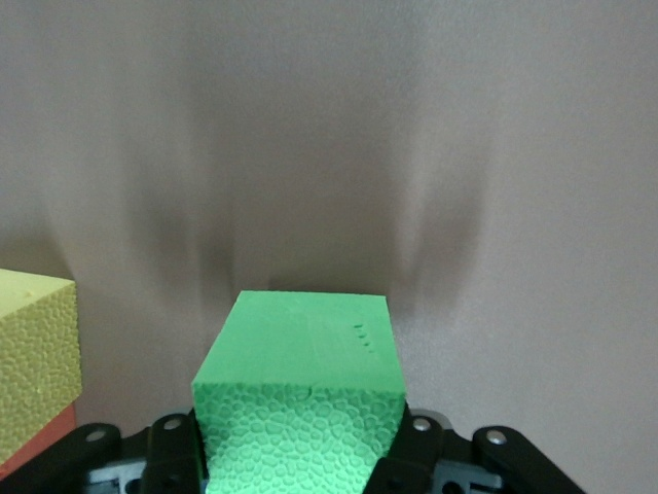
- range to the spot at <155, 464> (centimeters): 9.1
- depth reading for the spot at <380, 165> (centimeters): 15.4
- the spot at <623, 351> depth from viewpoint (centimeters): 16.6
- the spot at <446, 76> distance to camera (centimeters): 14.4
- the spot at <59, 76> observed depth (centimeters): 15.6
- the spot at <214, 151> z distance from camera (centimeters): 15.8
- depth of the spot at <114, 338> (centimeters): 18.6
